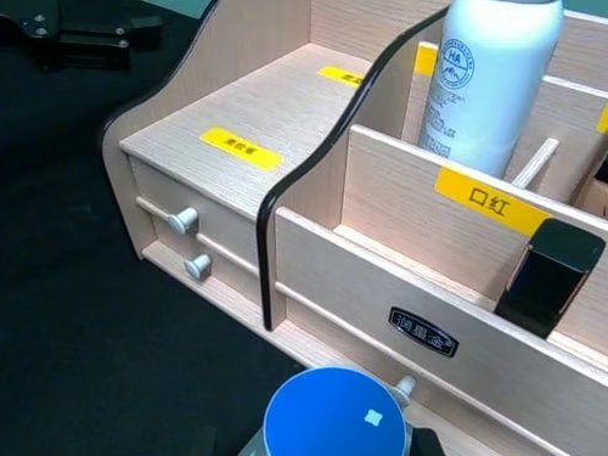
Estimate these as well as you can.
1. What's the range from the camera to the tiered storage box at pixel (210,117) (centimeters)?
Depth: 27.5 centimeters.
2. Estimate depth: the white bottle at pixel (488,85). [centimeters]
18.6 centimeters from the camera.
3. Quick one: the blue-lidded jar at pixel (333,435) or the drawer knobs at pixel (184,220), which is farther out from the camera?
I'd go with the drawer knobs.
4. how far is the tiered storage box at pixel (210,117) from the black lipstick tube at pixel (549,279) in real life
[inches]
8.0 inches or so.
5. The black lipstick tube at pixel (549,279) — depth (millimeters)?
It's 150 millimeters away.
